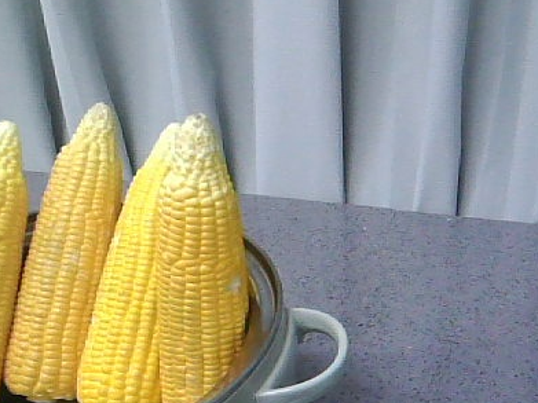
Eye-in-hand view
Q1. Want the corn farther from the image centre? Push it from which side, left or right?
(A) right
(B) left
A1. A

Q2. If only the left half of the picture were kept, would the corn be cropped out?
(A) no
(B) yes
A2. A

